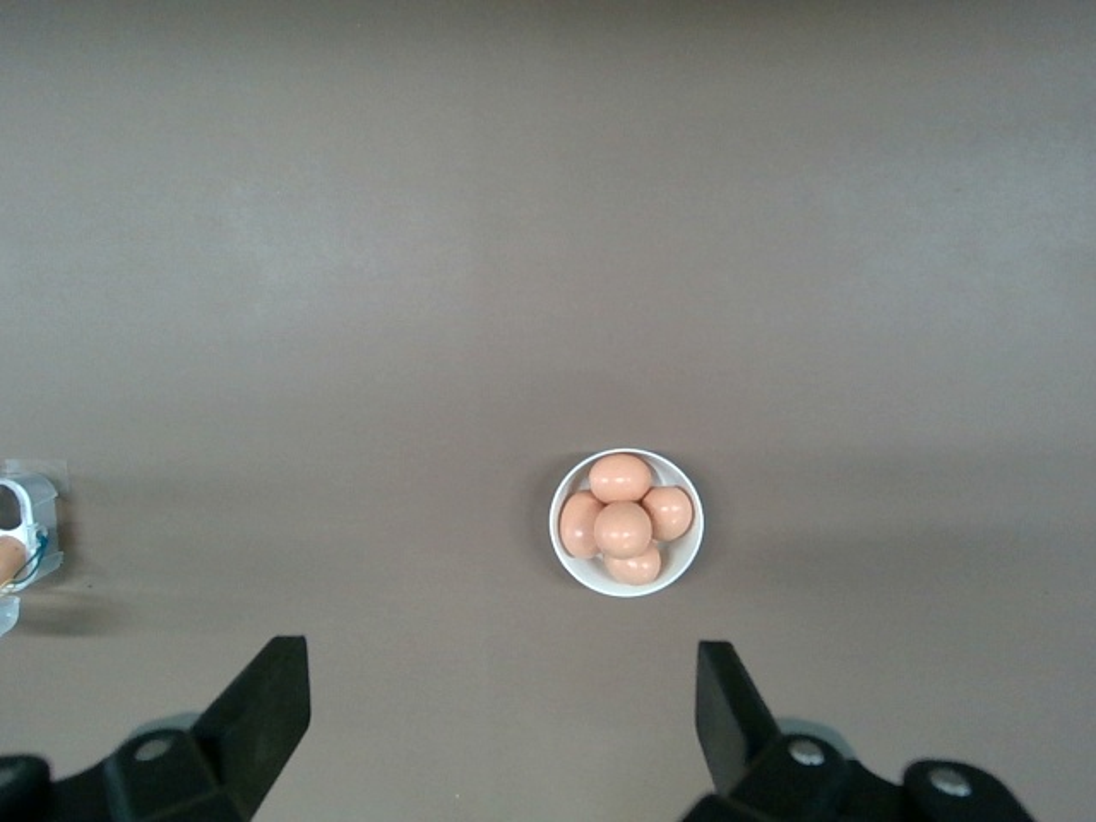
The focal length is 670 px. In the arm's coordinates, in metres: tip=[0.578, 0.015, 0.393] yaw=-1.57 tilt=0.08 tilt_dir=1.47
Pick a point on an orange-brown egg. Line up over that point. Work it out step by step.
Orange-brown egg: at (579, 512)
Where the gripper would land: (570, 433)
Error right in the image ≈ 0.008 m
Error up in the image ≈ -0.059 m
Image right, in the arm's axes = (cos(yaw), sin(yaw)) = (cos(-1.57), sin(-1.57)) = (0.001, -1.000)
Image up, in the arm's axes = (-sin(yaw), cos(yaw)) = (1.000, 0.001)
Move = error right × image right + error up × image up = 0.008 × (0.001, -1.000) + (-0.059) × (1.000, 0.001) = (-0.059, -0.008) m
New position = tip + move = (0.578, 0.015) + (-0.059, -0.008) = (0.519, 0.007) m
Distance to move = √((-0.059)² + (-0.008)²) = 0.060 m
Already lined up (within 0.02 m)? 0.060 ≥ 0.02, so no
